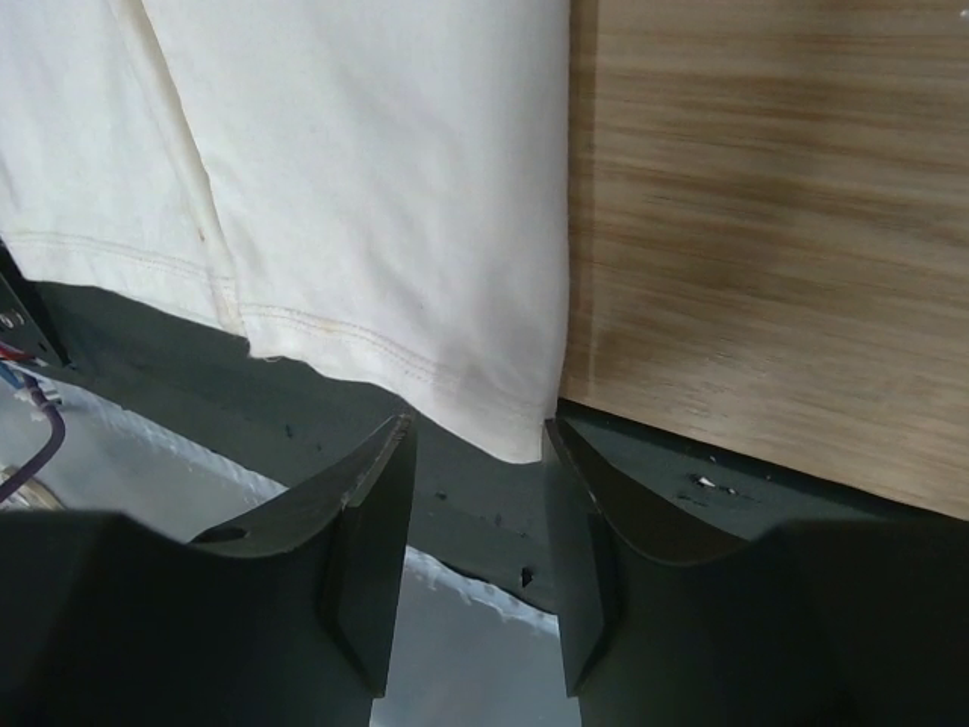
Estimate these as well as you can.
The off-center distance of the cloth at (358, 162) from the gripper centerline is 2.9 cm left.
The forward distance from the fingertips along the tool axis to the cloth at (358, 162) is 4.7 cm.
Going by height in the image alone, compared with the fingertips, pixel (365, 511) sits lower.
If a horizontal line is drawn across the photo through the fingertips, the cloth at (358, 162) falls above it.
